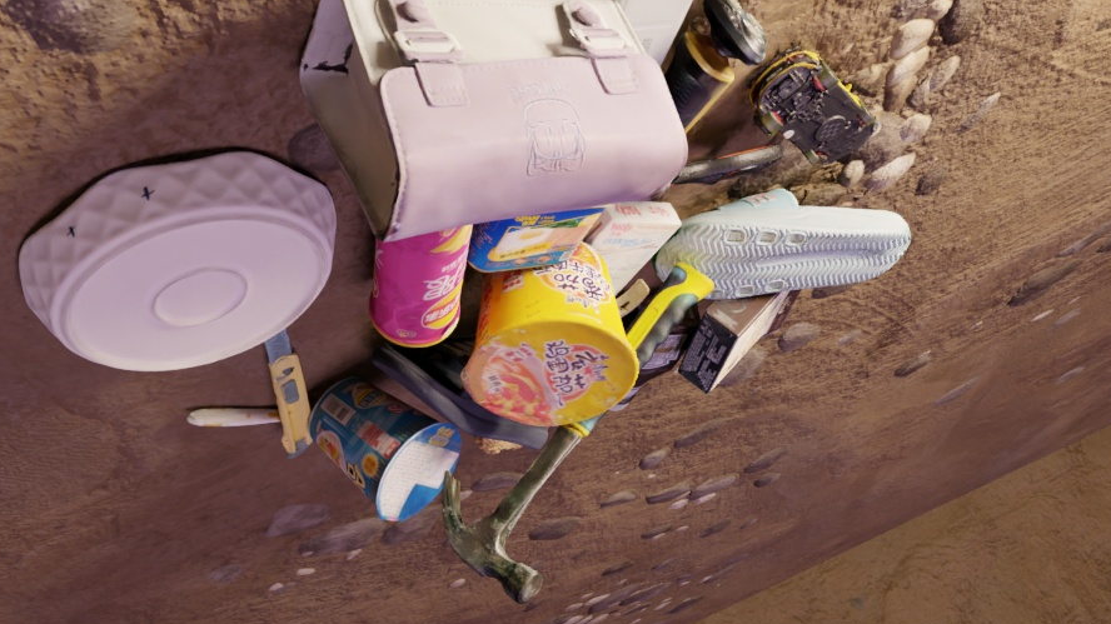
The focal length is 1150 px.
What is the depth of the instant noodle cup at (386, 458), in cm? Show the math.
Edge pixels: (310, 417), (443, 483)
True span across the line of sight ≈ 13.0 cm
Apparent span = √((443 - 310)² + (483 - 417)²) = 148 px
Depth = focal length × true span / apparent span = 1150 × 13.0 / 148 = 101.0 cm
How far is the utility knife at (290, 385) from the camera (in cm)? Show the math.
Edge pixels: (279, 333), (301, 453)
True span across the line of sight ≈ 10.3 cm
Apparent span = √((301 - 279)² + (453 - 333)²) = 122 px
Depth = focal length × true span / apparent span = 1150 × 10.3 / 122 = 97.1 cm
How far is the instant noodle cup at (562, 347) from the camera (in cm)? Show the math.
Edge pixels: (463, 384), (625, 329)
True span across the line of sight ≈ 14.2 cm
Apparent span = √((625 - 463)² + (384 - 329)²) = 171 px
Depth = focal length × true span / apparent span = 1150 × 14.2 / 171 = 95.5 cm
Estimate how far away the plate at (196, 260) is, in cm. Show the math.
Edge pixels: (21, 286), (336, 232)
True span across the line of sight ≈ 21.5 cm
Apparent span = √((336 - 21)² + (286 - 232)²) = 320 px
Depth = focal length × true span / apparent span = 1150 × 21.5 / 320 = 77.3 cm
